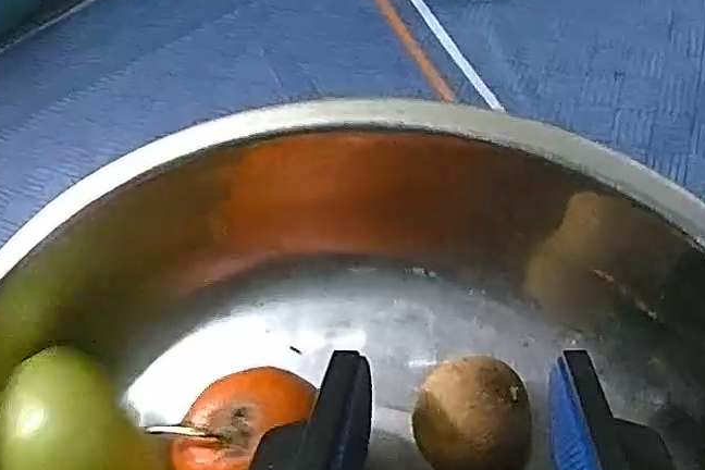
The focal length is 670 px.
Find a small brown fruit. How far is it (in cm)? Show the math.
Position in the image: (470, 418)
Endpoints: (411, 422), (532, 422)
Span in pixels = 532 - 411 = 121 px
Real span ≈ 2.4 cm
Distance from the camera = focal length × real span / span in pixels = 670 × 2.4 / 121 = 13.3 cm
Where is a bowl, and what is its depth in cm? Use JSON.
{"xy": [412, 127], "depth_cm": 14.1}
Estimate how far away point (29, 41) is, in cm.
22.9
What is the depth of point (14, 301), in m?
0.138
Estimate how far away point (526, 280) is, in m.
0.147
